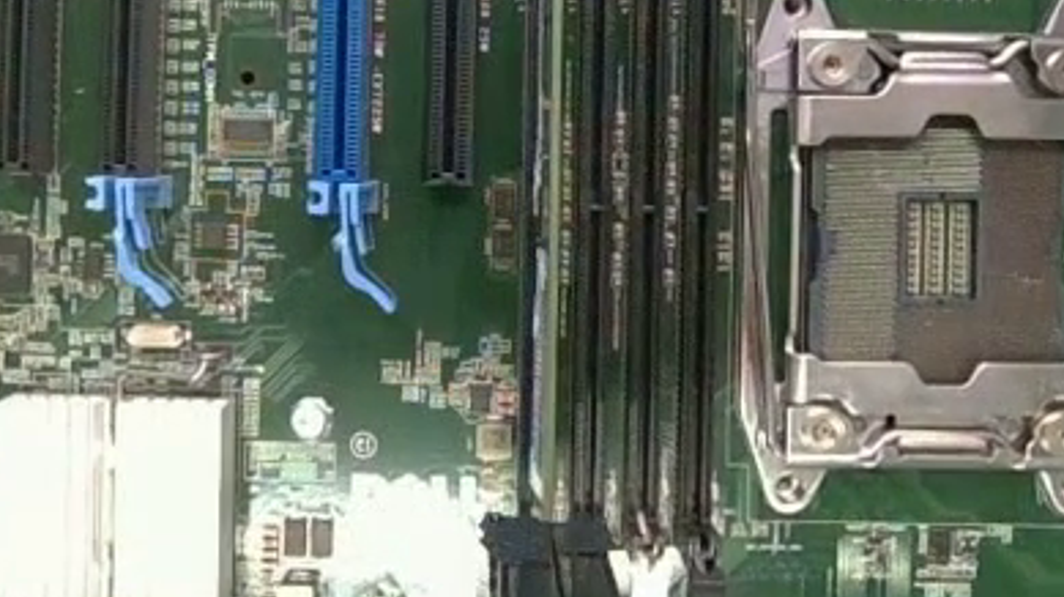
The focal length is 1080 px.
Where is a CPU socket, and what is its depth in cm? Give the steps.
Position in the image: (945, 302)
Edge pixels: (950, 465), (955, 33)
Size in the image = sqrt((955 - 950)^2 + (465 - 33)^2) = 432 px
Actual size: about 8.3 cm
Depth = focal length * actual size / size in the image = 1080 * 8.3 / 432 = 20.8 cm
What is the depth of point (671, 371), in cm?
20.9
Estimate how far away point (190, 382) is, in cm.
21.0
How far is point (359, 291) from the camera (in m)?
0.211
